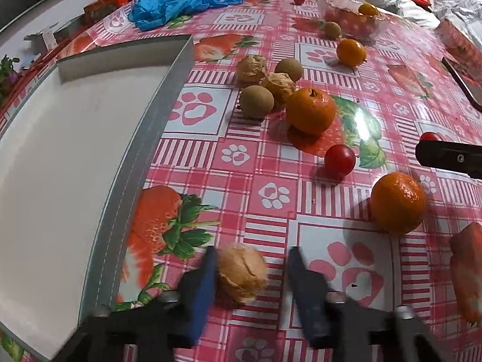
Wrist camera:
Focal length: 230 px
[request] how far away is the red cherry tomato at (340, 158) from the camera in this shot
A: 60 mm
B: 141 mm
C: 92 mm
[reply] B
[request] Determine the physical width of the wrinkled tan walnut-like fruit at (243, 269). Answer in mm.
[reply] 22 mm
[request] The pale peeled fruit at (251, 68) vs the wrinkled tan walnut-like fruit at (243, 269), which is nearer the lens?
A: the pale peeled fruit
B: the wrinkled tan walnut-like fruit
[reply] B
